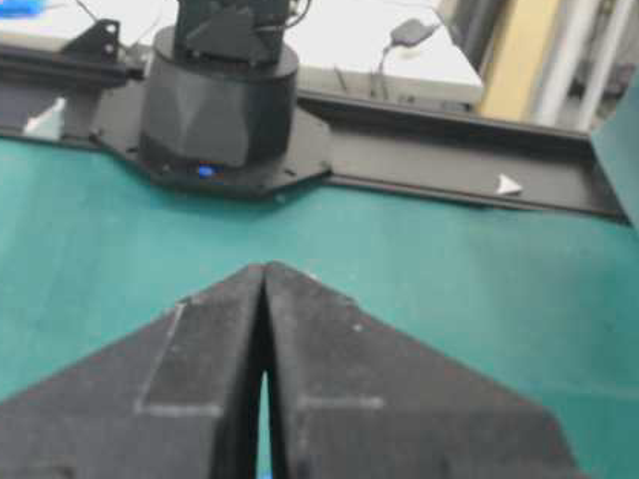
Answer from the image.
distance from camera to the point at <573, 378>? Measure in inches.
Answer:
25 in
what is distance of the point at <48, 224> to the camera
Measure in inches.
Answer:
27 in
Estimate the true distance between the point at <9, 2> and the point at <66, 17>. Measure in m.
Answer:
0.08 m
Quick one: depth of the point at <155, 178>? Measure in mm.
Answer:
733 mm
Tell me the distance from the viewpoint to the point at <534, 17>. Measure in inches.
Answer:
63 in
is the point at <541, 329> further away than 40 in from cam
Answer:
no
